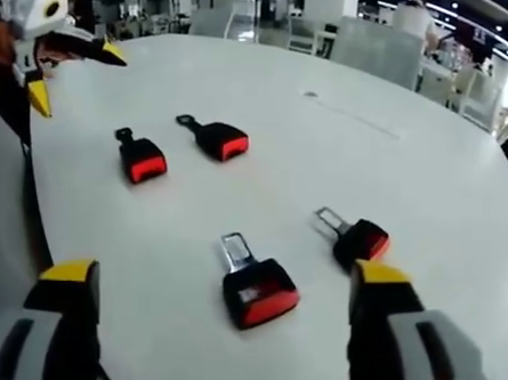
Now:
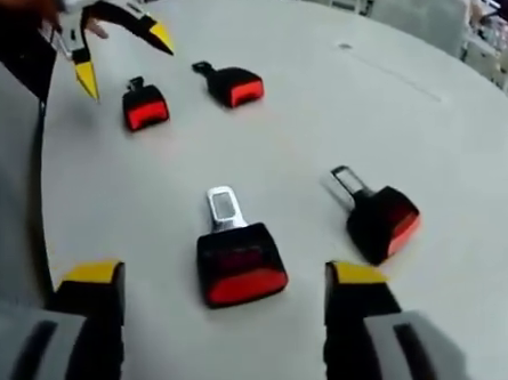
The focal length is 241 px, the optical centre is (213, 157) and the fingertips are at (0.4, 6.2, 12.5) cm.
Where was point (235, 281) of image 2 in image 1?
[259, 305]
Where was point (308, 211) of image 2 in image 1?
[301, 246]
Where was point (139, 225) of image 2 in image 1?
[161, 270]
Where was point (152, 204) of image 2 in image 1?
[169, 251]
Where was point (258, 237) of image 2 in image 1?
[272, 269]
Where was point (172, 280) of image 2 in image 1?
[204, 312]
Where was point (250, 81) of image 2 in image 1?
[238, 137]
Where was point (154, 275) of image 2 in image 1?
[186, 310]
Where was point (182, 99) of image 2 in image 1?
[174, 153]
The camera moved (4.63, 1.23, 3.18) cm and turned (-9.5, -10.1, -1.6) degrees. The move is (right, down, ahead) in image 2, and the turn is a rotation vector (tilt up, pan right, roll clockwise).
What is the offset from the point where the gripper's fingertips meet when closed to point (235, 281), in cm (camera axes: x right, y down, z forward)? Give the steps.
Match in image 1: (259, 305)
Lens distortion: too large to triangulate
Estimated depth: about 12.0 cm
Right of the camera: about 1.2 cm
Down from the camera: about 6.8 cm
Offset = (right, down, depth) - fingertips = (1.2, 6.8, 12.0) - (0.4, 6.2, 12.5) = (0.8, 0.6, -0.5) cm
Between the fingers? yes
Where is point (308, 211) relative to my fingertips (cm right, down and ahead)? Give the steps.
Match in image 1: (301, 246)
Lens distortion: too large to triangulate
Estimated depth: about 17.4 cm
Right of the camera: about 7.4 cm
Down from the camera: about 4.2 cm
Offset = (right, down, depth) - fingertips = (7.4, 4.2, 17.4) - (0.4, 6.2, 12.5) = (7.0, -2.0, 4.9) cm
Between the fingers? no
